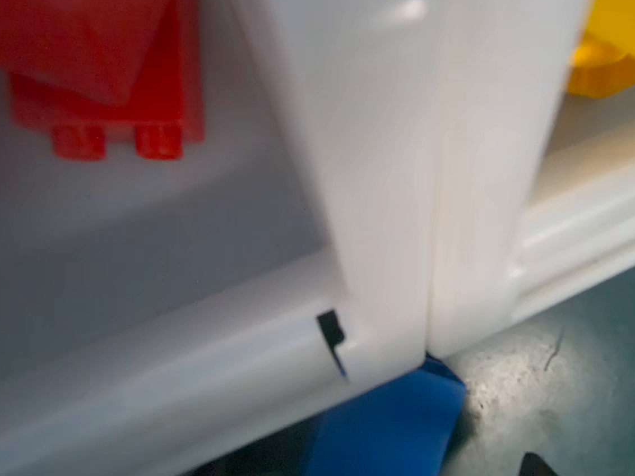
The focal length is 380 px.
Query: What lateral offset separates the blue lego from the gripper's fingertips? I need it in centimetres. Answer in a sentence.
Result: With respect to the gripper tips, the lateral displacement of the blue lego is 0.3 cm right.
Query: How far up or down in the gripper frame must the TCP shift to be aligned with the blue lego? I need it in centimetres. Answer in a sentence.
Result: From the hand camera's perspective, the blue lego is offset from the gripper centerline by 0.9 cm up.
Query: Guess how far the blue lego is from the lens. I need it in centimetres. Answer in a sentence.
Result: From the viewpoint of this photo, the blue lego is 9.1 cm away.
